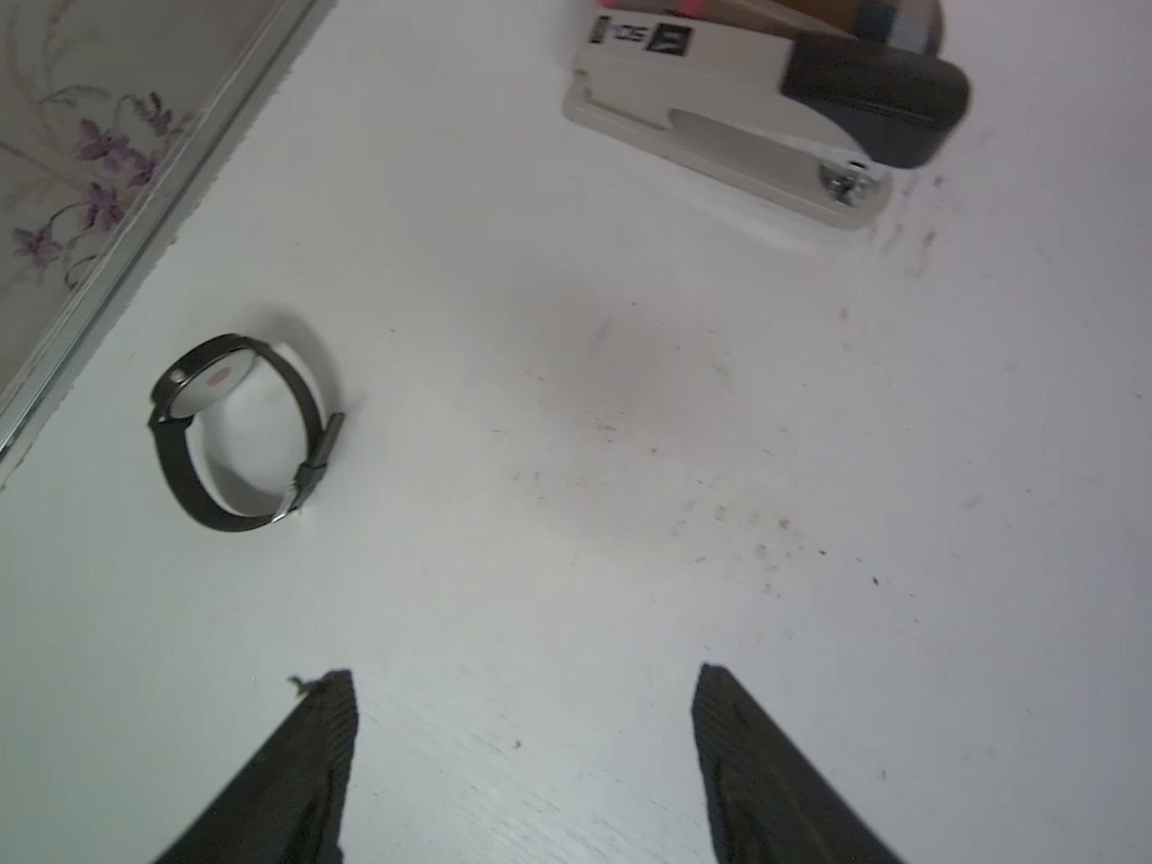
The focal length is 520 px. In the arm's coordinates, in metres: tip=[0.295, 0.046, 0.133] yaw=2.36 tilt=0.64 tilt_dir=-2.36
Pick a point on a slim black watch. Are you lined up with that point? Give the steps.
Slim black watch: at (242, 432)
Where the gripper would land, going straight down: (528, 582)
Offset right in the image: about -0.122 m
Offset up in the image: about 0.059 m
Image right, in the arm's axes = (cos(yaw), sin(yaw)) = (cos(2.36), sin(2.36)) = (-0.710, 0.704)
Image up, in the arm's axes = (-sin(yaw), cos(yaw)) = (-0.704, -0.710)
Move = offset right * image right + offset up * image up = -0.122 * (-0.710, 0.704) + 0.059 * (-0.704, -0.710) = (0.045, -0.128) m
Goal = tip + move = (0.295, 0.046) + (0.045, -0.128) = (0.340, -0.082) m
Length of the move = sqrt(0.045^2 + (-0.128)^2) = 0.136 m
Lined up (within 0.02 m)? 0.136 >= 0.02, so no
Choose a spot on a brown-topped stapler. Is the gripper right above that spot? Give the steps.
Brown-topped stapler: at (759, 86)
Where the gripper would land, going straight down: (528, 582)
Offset right in the image: about 0.088 m
Offset up in the image: about 0.176 m
Image right, in the arm's axes = (cos(yaw), sin(yaw)) = (cos(2.36), sin(2.36)) = (-0.710, 0.704)
Image up, in the arm's axes = (-sin(yaw), cos(yaw)) = (-0.704, -0.710)
Move = offset right * image right + offset up * image up = 0.088 * (-0.710, 0.704) + 0.176 * (-0.704, -0.710) = (-0.186, -0.063) m
Goal = tip + move = (0.295, 0.046) + (-0.186, -0.063) = (0.109, -0.017) m
Length of the move = sqrt((-0.186)^2 + (-0.063)^2) = 0.196 m
Lined up (within 0.02 m)? 0.196 >= 0.02, so no
